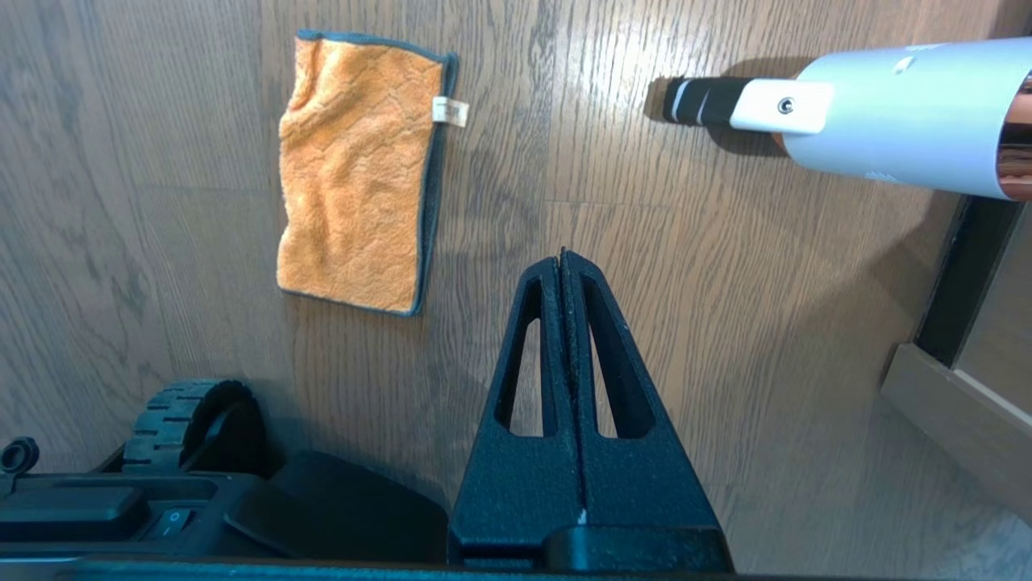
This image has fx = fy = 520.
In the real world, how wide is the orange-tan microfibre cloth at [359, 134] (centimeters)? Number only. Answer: 13.9
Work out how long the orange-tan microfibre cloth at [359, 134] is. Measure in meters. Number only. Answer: 0.235
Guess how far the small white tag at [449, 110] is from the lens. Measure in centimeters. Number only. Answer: 43.6
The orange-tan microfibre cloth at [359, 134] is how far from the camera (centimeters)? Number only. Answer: 44.4
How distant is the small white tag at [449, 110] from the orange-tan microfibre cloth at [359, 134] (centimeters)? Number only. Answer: 8.0
